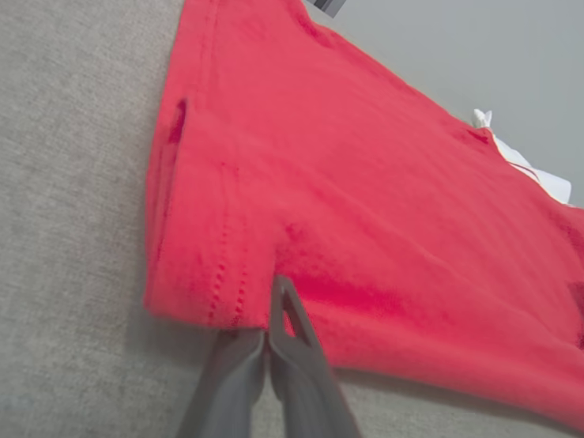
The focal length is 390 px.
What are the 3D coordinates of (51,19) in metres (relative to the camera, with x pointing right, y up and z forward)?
(-0.088, 0.073, 0.142)

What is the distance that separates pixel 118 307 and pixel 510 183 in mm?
317

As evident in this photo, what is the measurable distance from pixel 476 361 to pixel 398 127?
5.87 inches

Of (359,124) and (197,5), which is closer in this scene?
(197,5)

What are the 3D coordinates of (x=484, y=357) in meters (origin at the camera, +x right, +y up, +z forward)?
(0.082, -0.059, 0.164)

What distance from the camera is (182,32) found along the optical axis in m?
0.180

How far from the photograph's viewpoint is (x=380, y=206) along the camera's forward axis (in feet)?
0.632

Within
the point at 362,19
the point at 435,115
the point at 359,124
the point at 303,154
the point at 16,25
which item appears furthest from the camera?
the point at 362,19

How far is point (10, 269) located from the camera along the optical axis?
0.302ft

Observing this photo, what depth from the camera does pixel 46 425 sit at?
0.081 metres

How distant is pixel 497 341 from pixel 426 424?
0.187 ft

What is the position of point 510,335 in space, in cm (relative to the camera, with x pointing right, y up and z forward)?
(10.1, -5.4, 17.9)

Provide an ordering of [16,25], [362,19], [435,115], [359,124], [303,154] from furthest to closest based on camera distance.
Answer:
[362,19]
[435,115]
[359,124]
[303,154]
[16,25]

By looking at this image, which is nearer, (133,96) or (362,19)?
(133,96)

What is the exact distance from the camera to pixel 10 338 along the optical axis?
0.278ft

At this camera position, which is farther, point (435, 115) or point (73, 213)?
point (435, 115)

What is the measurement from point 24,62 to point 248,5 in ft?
0.439

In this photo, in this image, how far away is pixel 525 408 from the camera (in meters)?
0.177

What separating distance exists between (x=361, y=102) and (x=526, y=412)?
0.619 ft

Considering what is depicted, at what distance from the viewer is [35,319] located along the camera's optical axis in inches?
3.53

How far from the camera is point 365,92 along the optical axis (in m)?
0.256

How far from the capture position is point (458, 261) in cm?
20.7

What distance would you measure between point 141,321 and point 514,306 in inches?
7.63
